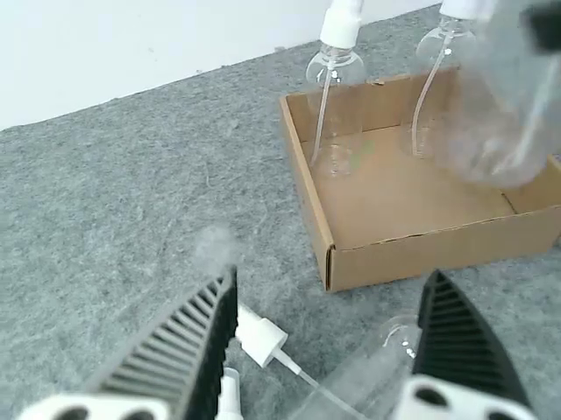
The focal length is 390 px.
**Camera distance of the spot at (x=252, y=303)? Roughly is fine.**
The distance from the camera to the spot at (x=252, y=303) is 10 inches.

**Answer this for the image: the uncapped bottle @ (x=379, y=372) closer to the camera than the spot at (x=425, y=317)?**
No

**closest to cam between the spot at (x=382, y=365) and the spot at (x=91, y=207)?**
Of the spot at (x=382, y=365) and the spot at (x=91, y=207), the shallower in depth is the spot at (x=382, y=365).

**Distance of the spot at (x=230, y=146) from the lens? Roughly is fine.**
Measured from the camera, the spot at (x=230, y=146) is 14 inches away.

**Estimate depth: the spot at (x=217, y=324). Roughly is fine.**
The depth of the spot at (x=217, y=324) is 4 inches.

